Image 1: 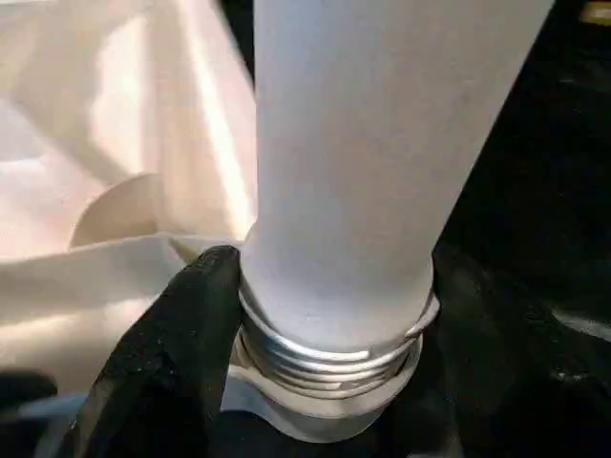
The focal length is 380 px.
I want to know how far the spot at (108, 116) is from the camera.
About 239 mm
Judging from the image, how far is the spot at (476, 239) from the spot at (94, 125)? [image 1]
About 232 mm
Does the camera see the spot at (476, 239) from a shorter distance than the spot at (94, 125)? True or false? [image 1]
True
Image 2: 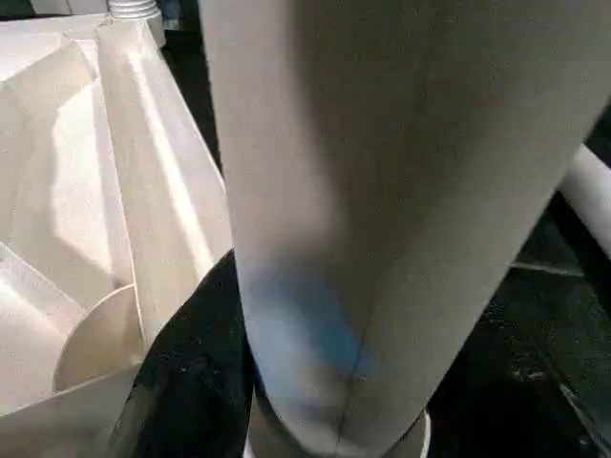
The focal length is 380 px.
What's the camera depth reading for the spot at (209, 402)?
About 65 mm
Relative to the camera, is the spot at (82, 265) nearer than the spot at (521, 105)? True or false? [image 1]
True
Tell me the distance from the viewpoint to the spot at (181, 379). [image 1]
About 62 mm
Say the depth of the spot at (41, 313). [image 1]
About 146 mm
